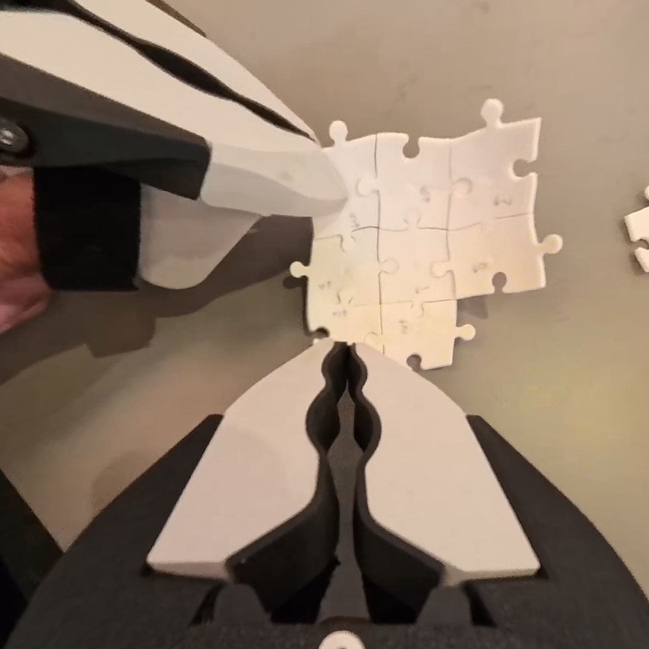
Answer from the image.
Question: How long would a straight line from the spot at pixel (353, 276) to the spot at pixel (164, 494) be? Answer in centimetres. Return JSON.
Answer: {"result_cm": 10.5}

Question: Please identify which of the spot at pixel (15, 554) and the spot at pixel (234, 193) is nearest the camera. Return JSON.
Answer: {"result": "spot at pixel (234, 193)"}

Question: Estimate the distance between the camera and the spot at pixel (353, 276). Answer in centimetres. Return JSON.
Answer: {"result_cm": 15.6}

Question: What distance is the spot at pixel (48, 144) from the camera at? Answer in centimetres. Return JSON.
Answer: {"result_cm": 8.4}

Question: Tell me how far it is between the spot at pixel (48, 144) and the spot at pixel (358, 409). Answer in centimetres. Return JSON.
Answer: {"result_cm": 8.1}

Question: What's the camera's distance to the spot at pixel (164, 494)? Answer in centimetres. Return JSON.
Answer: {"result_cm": 7.2}

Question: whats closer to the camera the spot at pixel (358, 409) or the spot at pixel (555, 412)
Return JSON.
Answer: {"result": "spot at pixel (358, 409)"}

